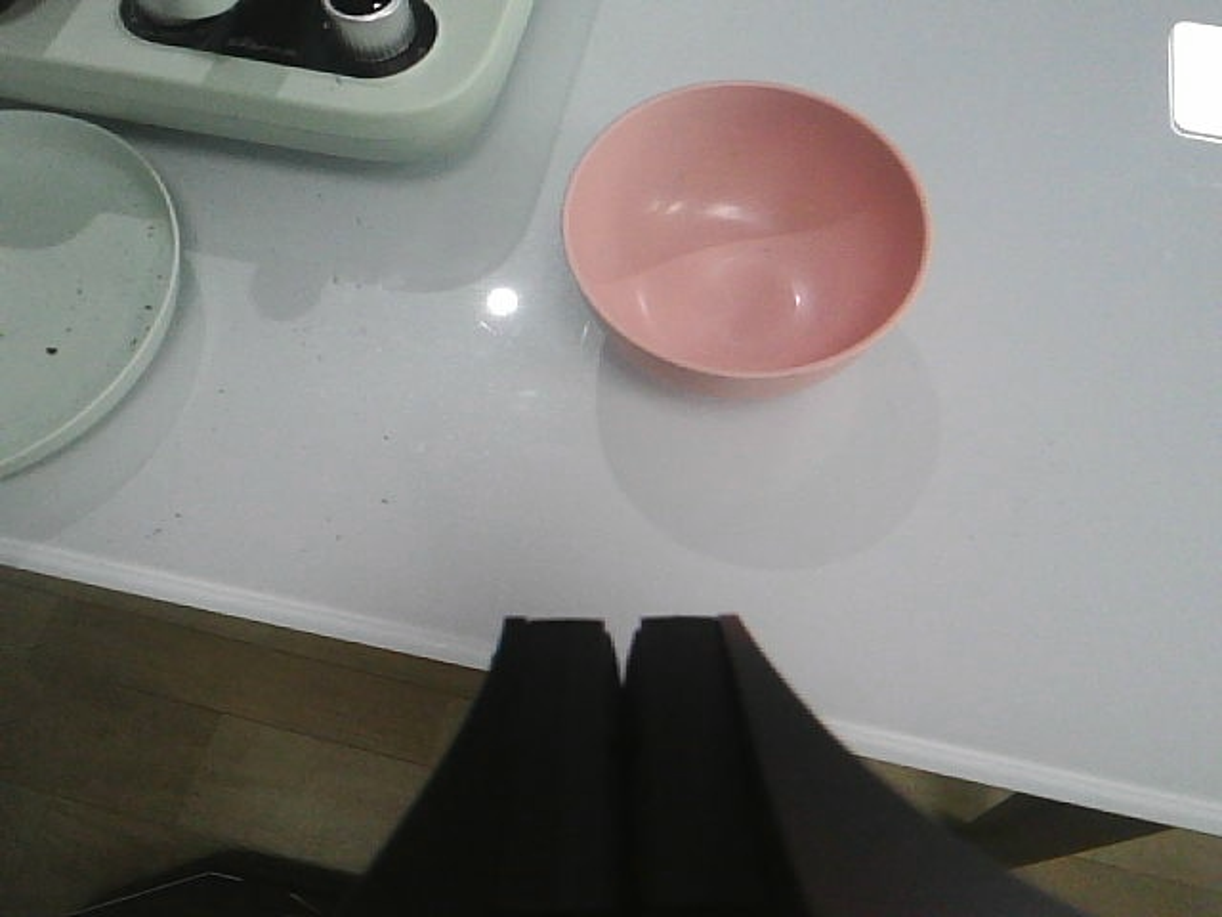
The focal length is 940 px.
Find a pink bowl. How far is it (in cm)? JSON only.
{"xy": [749, 224], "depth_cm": 40.2}
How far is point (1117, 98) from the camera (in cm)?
44.8
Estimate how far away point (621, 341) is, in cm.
34.1
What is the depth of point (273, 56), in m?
0.384
